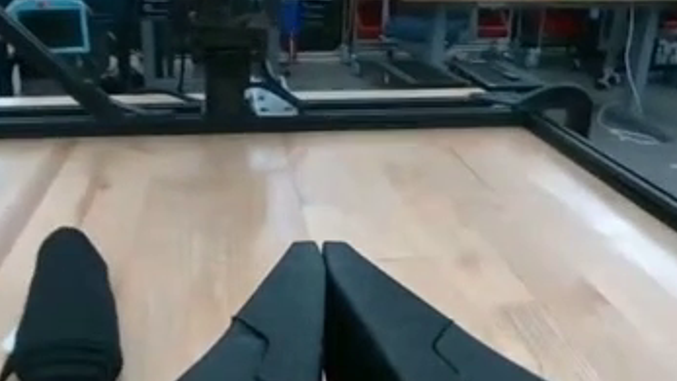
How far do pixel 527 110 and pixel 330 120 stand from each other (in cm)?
23.7

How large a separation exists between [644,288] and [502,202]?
0.14 m

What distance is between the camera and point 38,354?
1.054ft

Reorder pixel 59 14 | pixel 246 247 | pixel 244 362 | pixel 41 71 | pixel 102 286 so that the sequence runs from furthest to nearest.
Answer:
pixel 59 14 → pixel 41 71 → pixel 246 247 → pixel 102 286 → pixel 244 362

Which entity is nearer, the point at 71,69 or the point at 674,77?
the point at 71,69

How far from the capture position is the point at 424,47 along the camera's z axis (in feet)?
10.21

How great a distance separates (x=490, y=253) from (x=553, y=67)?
346.5cm

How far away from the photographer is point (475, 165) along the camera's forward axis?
65.9 cm

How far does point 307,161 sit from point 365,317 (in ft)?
1.88

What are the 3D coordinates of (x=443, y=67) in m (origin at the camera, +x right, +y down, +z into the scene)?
(0.485, -0.580, 3.039)

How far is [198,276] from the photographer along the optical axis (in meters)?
0.45

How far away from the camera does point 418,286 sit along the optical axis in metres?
0.46

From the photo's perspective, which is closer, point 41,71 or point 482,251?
point 482,251

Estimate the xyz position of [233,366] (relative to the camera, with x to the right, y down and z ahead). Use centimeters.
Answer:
(-1.1, 1.8, 6.5)

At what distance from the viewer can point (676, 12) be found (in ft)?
11.07

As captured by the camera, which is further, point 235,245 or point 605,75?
point 605,75

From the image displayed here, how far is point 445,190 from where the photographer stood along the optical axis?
0.60 meters

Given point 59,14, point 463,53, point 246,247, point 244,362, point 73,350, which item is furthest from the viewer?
point 463,53

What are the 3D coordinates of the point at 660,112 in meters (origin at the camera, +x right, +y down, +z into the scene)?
(1.556, -0.387, 3.276)

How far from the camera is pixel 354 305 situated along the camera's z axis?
0.08 meters

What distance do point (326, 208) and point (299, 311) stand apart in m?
0.48

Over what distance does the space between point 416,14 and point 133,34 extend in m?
1.42

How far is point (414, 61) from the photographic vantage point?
3.15 m
